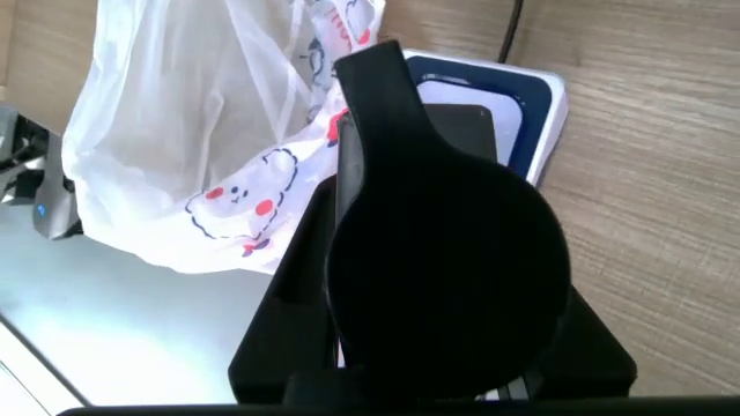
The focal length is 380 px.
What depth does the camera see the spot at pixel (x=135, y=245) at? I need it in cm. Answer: The depth is 30.9 cm.
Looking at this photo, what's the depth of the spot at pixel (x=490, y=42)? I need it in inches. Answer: Somewhere near 10.2 in.
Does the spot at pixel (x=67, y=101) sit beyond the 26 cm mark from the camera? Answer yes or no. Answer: Yes.
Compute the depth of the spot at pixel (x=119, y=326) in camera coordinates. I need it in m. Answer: Estimated at 1.645 m.
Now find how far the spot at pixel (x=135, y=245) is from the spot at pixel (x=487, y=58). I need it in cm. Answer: The distance is about 30.9 cm.
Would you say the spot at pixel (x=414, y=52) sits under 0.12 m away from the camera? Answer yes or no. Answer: No.
